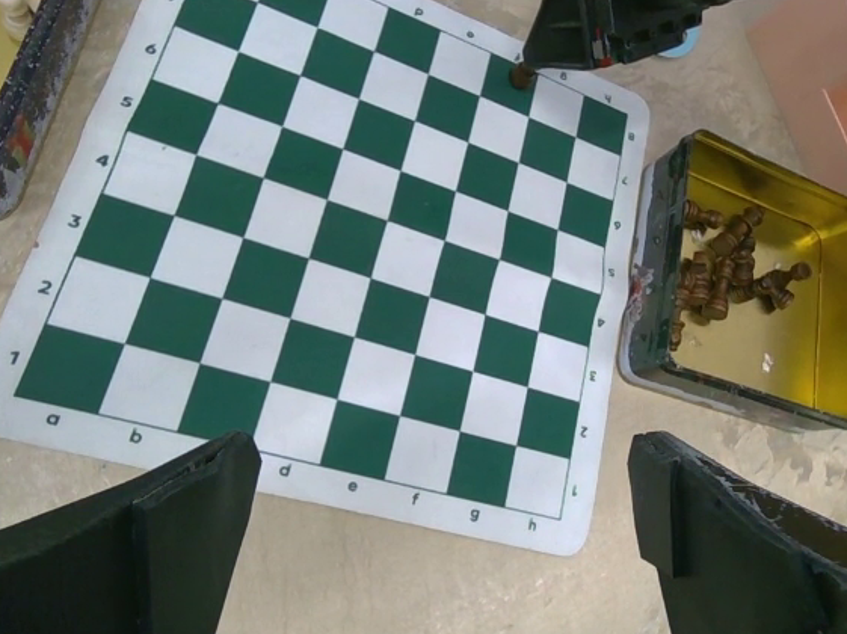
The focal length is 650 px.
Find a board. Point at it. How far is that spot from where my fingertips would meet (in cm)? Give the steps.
Where the fingertips would meet: pixel (451, 447), depth ≈ 14.8 cm
Board: pixel (322, 278), depth ≈ 37.1 cm
Ahead = object depth − fingertip depth = 37.1 − 14.8 = 22.3 cm
Right of the fingertips ≈ -8.6 cm
Down from the fingertips ≈ -5.8 cm
Distance = √(ahead² + right² + down²) = √(22.3² + (-8.6)² + (-5.8)²) = 24.6 cm
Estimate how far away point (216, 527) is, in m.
0.123
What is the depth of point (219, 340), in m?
0.345
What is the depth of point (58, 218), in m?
0.327
